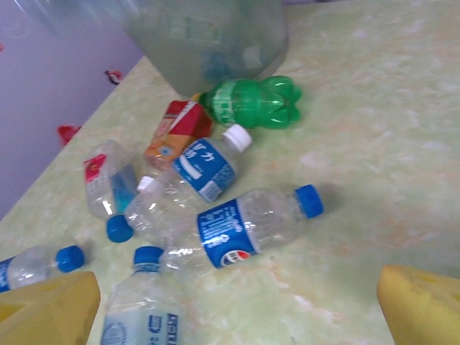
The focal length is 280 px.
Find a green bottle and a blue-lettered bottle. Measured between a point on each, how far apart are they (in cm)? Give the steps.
Green bottle: pixel (249, 103), depth ≈ 32.8 cm
Blue-lettered bottle: pixel (144, 314), depth ≈ 23.5 cm
Difference across the image ≈ 22.2 cm
Depth difference = 32.8 − 23.5 = 9.3 cm
Straight-line distance = √(difference across the image² + depth difference²) = √(22.2² + 9.3²) = 24.1 cm
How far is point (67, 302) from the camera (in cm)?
7.8
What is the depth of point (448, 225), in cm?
22.9
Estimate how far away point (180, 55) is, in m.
0.370
